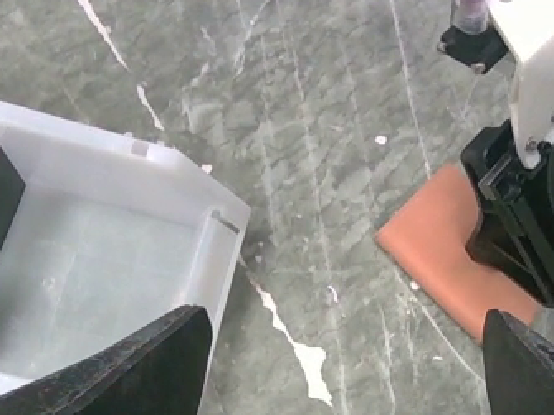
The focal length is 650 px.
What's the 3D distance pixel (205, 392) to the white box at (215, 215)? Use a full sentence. In the real scene, pixel (205, 392) and the white box at (215, 215) are separated by 3.8 in, point to point.
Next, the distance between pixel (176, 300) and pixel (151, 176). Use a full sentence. Measured in 3D, the distance from pixel (176, 300) to pixel (151, 176) is 3.1 in.
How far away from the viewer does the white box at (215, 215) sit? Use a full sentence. Relative to the camera, the white box at (215, 215) sits at a depth of 13.1 in.
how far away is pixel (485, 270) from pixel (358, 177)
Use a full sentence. Taking depth into account, pixel (358, 177) and pixel (485, 270) are 3.8 in apart.
